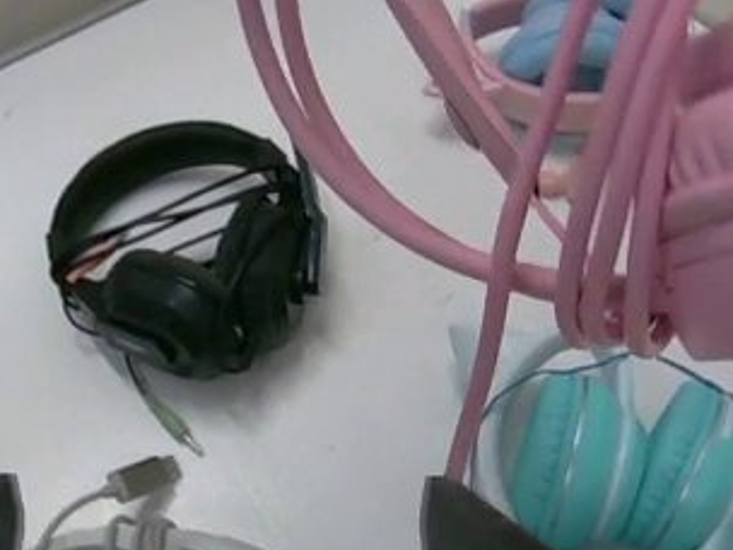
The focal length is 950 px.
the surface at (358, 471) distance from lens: 51.1 cm
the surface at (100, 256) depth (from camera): 54.0 cm
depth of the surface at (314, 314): 57.7 cm
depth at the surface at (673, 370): 55.5 cm
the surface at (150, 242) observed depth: 55.8 cm
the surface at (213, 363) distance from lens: 50.9 cm
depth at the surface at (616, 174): 15.3 cm
